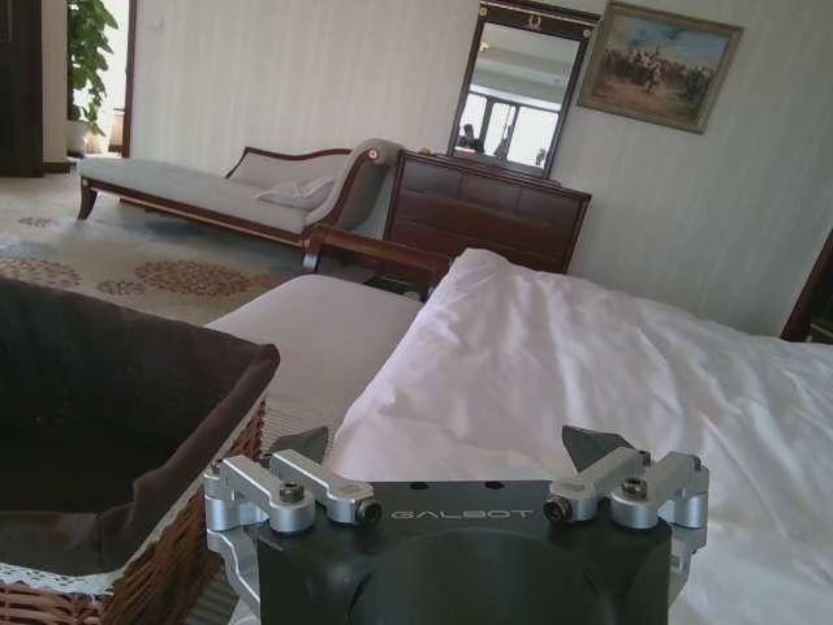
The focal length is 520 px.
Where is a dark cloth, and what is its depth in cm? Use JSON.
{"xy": [122, 400], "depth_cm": 61.0}
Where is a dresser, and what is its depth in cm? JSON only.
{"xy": [452, 205], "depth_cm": 308.4}
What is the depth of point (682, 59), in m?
3.08
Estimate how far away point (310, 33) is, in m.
3.36
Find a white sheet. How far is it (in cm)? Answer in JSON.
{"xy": [516, 352], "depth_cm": 86.0}
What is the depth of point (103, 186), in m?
3.14
